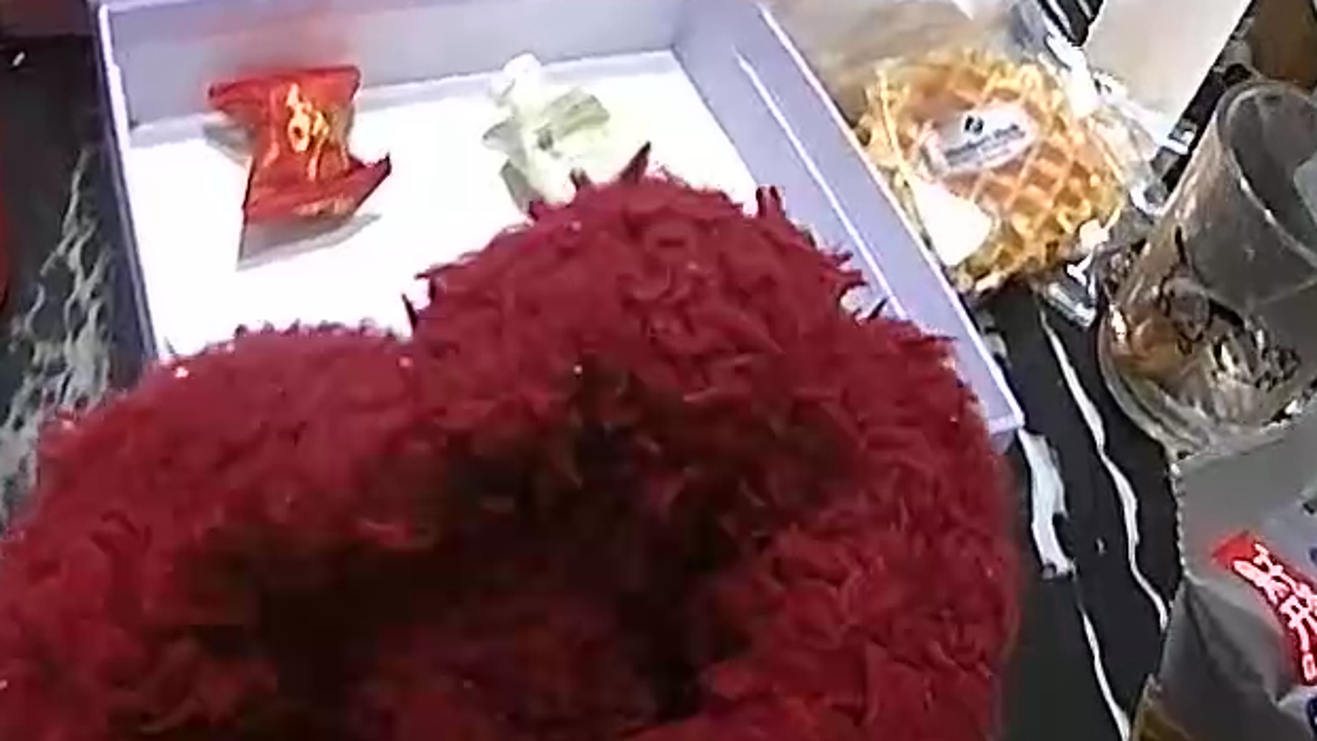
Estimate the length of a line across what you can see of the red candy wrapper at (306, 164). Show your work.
Physical size ≈ 5.8 cm
Endpoints: (282, 67), (324, 233)
Size in the image = √((324 - 282)² + (233 - 67)²) = 171 px
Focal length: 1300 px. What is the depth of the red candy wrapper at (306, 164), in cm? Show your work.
Depth = focal length × physical size / size in the image = 1300 × 5.8 / 171 = 44.1 cm
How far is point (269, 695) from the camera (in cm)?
8.3
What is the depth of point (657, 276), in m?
0.088
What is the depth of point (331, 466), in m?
0.081
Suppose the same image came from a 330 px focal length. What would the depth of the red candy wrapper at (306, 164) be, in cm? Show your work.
Depth = focal length × physical size / size in the image = 330 × 5.8 / 171 = 11.2 cm
